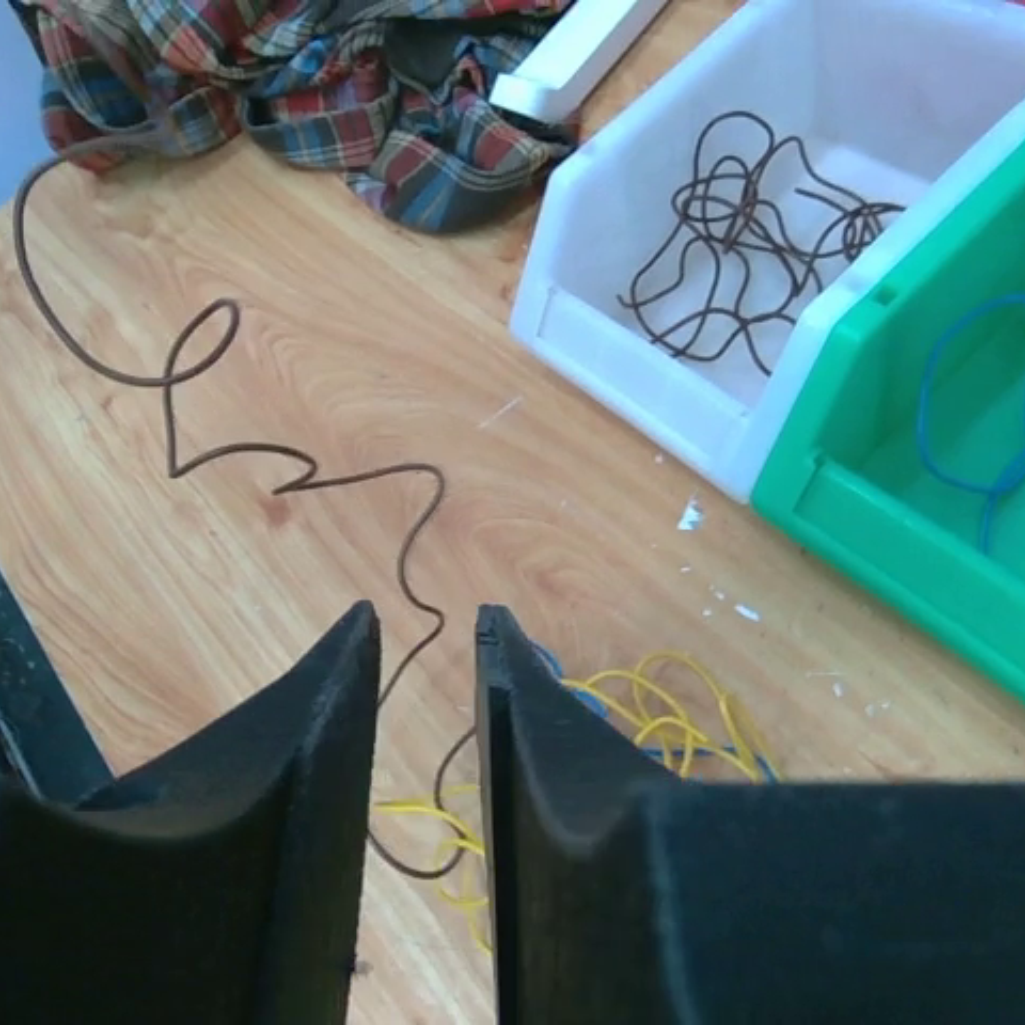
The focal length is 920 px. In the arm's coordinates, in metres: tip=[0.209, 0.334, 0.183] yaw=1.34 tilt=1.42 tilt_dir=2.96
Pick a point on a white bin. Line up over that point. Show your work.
White bin: pixel (912, 84)
Going straight down, the gripper lands at: (609, 840)
Gap right in the image ≈ 0.145 m
Gap up in the image ≈ 0.255 m
Image right, in the arm's axes = (cos(yaw), sin(yaw)) = (cos(1.34), sin(1.34)) = (0.229, 0.973)
Image up, in the arm's axes = (-sin(yaw), cos(yaw)) = (-0.973, 0.229)
Move = gap right · image right + gap up · image up = 0.145 · (0.229, 0.973) + 0.255 · (-0.973, 0.229) = (-0.215, 0.199) m
Goal = tip + move = (0.209, 0.334) + (-0.215, 0.199) = (-0.006, 0.533) m
Length of the move = √((-0.215)² + 0.199²) = 0.293 m
Lined up before moving (within 0.02 m)? 0.293 ≥ 0.02, so no
